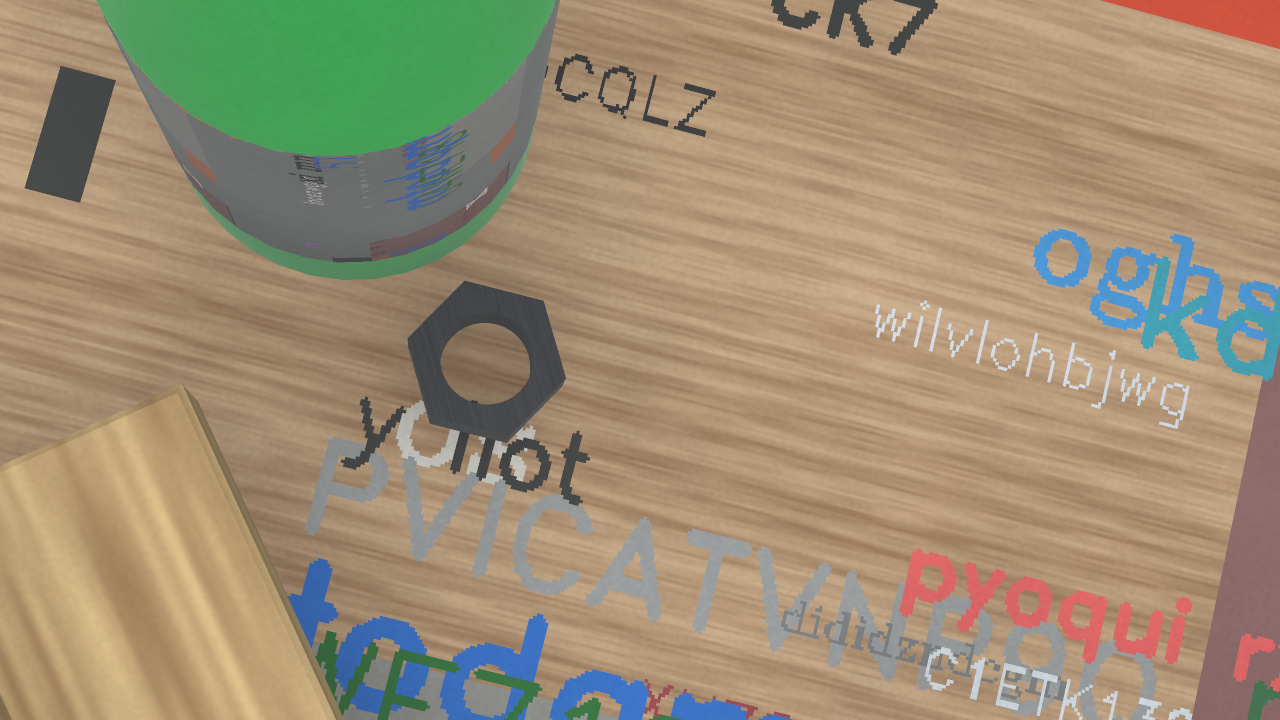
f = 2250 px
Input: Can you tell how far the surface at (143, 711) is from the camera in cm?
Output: 28.5
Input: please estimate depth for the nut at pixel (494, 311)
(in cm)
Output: 30.7
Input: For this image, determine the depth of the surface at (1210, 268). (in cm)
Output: 32.8
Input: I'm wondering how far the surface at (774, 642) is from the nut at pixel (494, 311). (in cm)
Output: 6.1
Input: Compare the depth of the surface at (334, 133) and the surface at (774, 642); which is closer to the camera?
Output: surface at (334, 133)
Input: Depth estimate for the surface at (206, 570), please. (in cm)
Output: 28.8
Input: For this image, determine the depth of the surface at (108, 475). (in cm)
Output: 28.8
